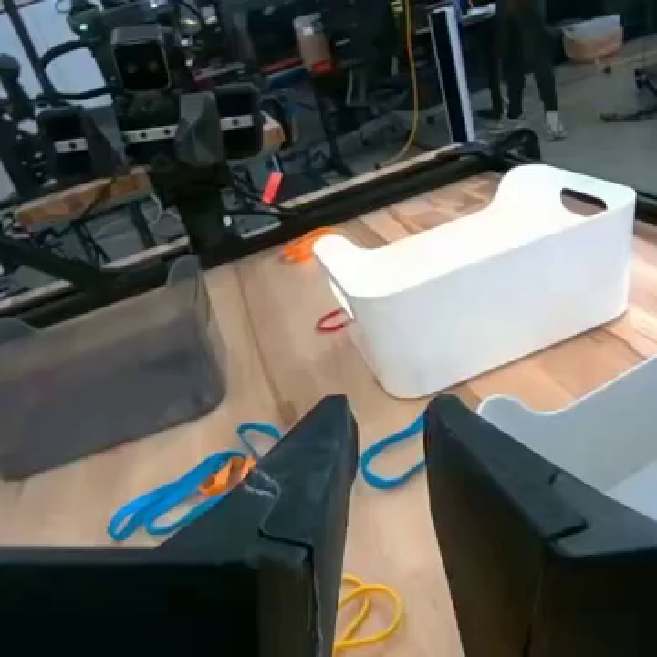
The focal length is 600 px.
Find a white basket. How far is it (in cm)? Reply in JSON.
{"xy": [479, 291], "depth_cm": 35.3}
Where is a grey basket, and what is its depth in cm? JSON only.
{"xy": [93, 382], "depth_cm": 40.0}
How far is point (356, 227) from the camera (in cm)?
71.2
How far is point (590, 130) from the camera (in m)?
3.89
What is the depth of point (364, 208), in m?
0.75
